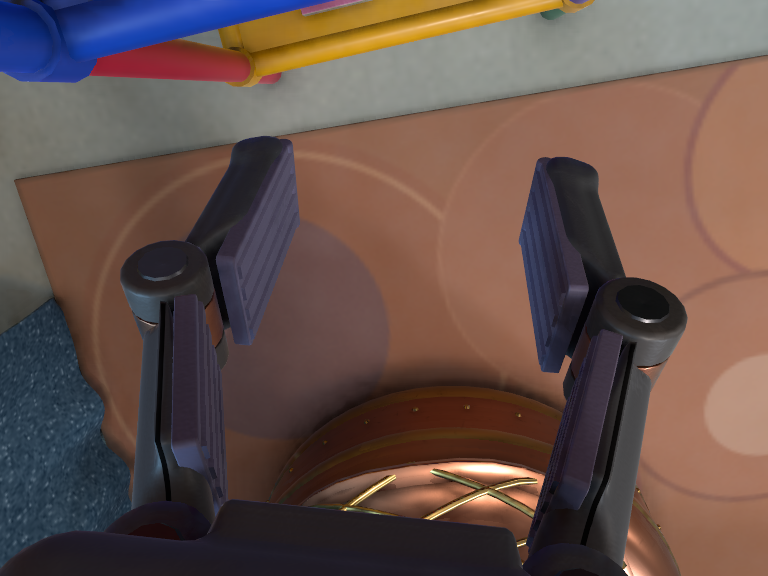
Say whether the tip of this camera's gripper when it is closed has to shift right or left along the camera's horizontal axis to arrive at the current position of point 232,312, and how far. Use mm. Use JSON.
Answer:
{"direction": "left", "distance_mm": 35}

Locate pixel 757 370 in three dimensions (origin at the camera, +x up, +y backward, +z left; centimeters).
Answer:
(-10.7, -76.5, -48.4)

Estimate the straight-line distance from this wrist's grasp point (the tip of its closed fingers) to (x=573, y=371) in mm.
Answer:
50

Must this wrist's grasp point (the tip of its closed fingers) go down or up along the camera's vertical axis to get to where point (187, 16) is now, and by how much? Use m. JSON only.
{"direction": "up", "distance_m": 0.107}

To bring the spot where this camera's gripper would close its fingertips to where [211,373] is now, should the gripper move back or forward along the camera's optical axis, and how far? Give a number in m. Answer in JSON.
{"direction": "back", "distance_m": 0.037}

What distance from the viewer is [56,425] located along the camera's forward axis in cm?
73.9

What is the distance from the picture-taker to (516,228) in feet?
2.389

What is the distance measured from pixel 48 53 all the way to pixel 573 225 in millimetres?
262

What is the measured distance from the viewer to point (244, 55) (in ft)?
1.856

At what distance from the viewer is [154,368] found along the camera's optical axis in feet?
0.312

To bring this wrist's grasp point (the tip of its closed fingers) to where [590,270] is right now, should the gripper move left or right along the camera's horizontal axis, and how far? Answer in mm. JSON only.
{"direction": "right", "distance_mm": 32}

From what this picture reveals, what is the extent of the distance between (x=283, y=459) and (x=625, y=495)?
82.6 centimetres

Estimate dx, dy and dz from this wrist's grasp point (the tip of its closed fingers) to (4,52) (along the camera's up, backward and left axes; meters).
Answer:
(0.081, -0.106, 0.161)

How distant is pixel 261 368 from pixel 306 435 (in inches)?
4.69

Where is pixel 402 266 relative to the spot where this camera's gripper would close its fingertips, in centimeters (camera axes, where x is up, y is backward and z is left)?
(1.2, -61.8, -1.8)

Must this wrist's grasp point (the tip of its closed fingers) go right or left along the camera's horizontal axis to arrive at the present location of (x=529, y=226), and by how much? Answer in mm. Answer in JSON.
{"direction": "right", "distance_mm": 28}

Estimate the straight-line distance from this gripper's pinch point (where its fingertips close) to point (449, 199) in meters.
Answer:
0.599

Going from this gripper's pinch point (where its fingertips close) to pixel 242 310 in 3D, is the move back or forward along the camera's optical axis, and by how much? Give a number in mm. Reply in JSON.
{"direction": "back", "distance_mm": 21}

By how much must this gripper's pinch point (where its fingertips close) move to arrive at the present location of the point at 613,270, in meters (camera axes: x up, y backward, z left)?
(-0.012, 0.029, -0.036)

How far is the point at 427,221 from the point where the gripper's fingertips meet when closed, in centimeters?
60.3
